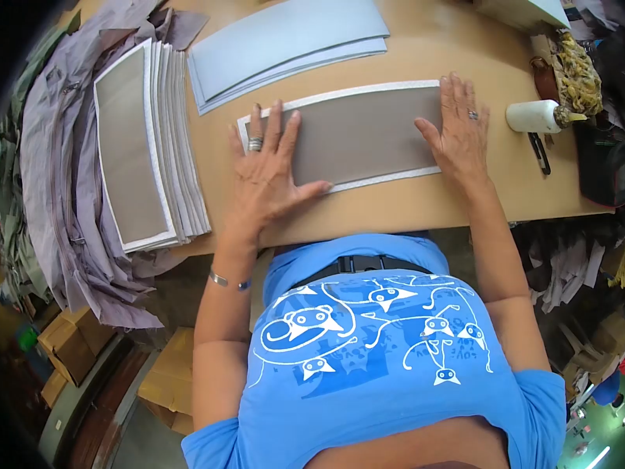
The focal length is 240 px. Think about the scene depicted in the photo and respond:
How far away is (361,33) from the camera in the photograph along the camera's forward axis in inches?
8.80

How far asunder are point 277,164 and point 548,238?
0.875m

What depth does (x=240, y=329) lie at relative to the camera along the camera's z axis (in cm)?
26.9

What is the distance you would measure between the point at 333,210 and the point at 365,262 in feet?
0.291

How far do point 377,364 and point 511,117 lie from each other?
367 mm

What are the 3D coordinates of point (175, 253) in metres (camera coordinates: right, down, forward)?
(-0.238, 0.029, 0.361)

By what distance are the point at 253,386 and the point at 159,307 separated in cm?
168.8

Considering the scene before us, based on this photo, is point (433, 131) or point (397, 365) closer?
point (397, 365)

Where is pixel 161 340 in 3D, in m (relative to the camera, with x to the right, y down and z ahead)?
(-1.334, 0.873, 1.615)

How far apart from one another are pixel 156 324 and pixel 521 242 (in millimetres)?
1036

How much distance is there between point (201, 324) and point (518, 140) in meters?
0.535

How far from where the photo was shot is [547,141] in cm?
23.3

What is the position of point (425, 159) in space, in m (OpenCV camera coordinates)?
(0.148, -0.103, 0.285)

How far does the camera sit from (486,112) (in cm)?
22.6

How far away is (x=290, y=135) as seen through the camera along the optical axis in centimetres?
26.3

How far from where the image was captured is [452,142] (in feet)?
0.743

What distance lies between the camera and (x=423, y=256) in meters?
0.292

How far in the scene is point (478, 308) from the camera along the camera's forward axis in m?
0.184

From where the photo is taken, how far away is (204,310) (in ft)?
0.901
